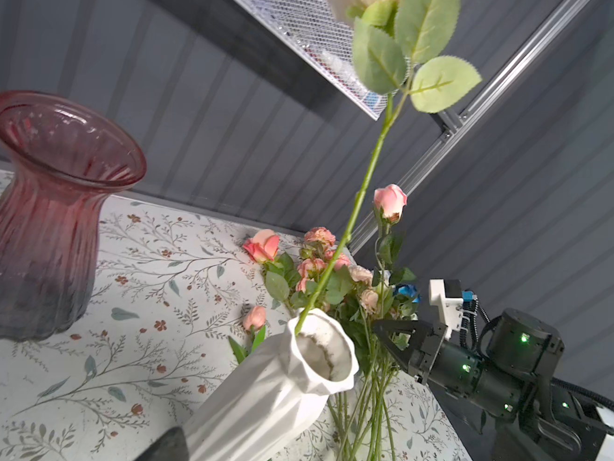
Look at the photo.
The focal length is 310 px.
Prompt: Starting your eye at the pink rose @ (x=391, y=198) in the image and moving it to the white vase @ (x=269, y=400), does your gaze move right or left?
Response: Left.

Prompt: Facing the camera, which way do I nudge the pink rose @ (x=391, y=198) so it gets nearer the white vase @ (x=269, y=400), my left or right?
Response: Right.

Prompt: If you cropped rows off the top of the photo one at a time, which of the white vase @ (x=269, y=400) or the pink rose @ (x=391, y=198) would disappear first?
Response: The pink rose.

